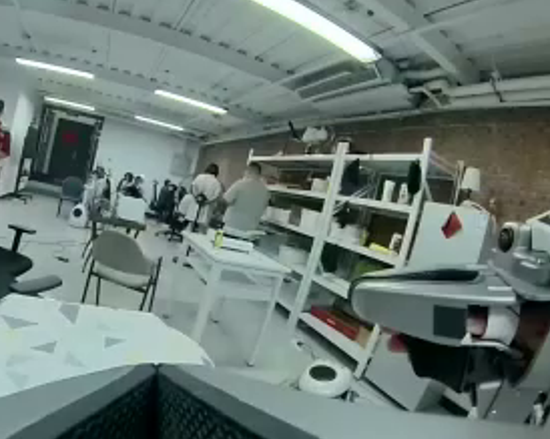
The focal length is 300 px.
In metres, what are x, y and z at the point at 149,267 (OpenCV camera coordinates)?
(-0.801, 0.326, 1.855)

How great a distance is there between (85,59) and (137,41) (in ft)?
4.672

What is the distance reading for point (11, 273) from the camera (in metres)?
1.249

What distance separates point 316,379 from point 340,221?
5.331 ft

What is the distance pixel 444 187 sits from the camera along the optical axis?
301.0cm

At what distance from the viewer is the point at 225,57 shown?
340.6 cm

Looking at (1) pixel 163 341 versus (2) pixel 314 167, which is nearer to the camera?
(1) pixel 163 341

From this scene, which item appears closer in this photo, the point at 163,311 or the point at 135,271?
the point at 135,271

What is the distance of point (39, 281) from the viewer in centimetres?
96.4

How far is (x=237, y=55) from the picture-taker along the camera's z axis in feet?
11.441

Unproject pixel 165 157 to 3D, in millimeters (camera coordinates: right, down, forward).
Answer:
(-2086, -1245, 5618)

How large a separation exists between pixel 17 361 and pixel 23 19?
14.295 ft

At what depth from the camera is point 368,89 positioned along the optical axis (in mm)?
3324

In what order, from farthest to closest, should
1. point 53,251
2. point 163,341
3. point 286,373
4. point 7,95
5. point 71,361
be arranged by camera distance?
1. point 7,95
2. point 53,251
3. point 286,373
4. point 163,341
5. point 71,361

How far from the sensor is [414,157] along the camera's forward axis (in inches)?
105.57

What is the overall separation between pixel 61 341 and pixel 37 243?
3.412m

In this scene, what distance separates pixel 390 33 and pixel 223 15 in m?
1.570

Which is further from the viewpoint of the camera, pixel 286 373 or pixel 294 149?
pixel 294 149

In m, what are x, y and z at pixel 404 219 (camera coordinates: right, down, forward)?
(1.369, 0.002, 3.334)

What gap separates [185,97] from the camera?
14.663ft

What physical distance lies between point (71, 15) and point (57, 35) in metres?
1.111

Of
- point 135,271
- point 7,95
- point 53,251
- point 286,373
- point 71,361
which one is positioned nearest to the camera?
point 71,361

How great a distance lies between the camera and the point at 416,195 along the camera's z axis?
2557 millimetres
